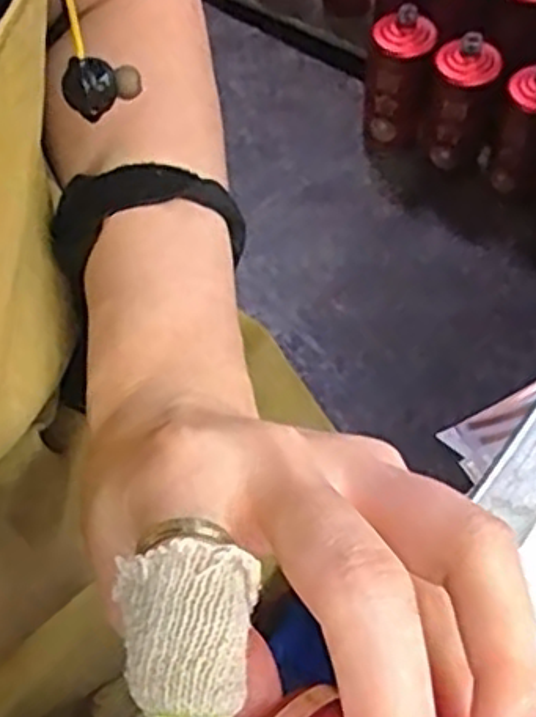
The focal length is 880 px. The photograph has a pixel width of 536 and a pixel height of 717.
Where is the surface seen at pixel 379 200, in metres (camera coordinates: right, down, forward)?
(0.148, -0.208, 1.215)

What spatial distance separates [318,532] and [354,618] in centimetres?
2.0

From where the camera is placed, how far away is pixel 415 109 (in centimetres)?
122.6

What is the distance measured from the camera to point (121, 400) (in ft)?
0.869

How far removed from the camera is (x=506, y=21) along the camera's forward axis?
1.232 metres

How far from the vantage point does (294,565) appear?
0.172m

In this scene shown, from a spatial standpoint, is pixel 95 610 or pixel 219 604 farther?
pixel 95 610

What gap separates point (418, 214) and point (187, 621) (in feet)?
3.571

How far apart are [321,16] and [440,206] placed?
1.465ft

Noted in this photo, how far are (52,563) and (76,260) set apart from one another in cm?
11.1

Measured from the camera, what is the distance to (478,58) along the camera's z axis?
1092 millimetres

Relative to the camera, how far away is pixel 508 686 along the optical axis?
0.554 ft

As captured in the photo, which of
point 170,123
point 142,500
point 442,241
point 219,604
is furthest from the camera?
point 442,241

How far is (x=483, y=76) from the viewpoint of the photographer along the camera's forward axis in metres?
1.099

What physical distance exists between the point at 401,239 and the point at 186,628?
1068 mm

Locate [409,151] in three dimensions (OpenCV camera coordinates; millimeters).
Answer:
(190, -276, 1235)

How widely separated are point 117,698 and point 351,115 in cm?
106.0

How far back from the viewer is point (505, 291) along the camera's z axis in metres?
1.146

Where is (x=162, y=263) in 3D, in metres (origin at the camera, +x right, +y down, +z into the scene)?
(-0.035, -0.031, 0.295)

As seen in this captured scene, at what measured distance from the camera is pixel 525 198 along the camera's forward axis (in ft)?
3.785

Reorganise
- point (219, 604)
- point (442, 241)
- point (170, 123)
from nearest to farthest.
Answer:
point (219, 604) < point (170, 123) < point (442, 241)

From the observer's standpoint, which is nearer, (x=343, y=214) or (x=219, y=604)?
(x=219, y=604)

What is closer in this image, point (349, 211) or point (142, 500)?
point (142, 500)
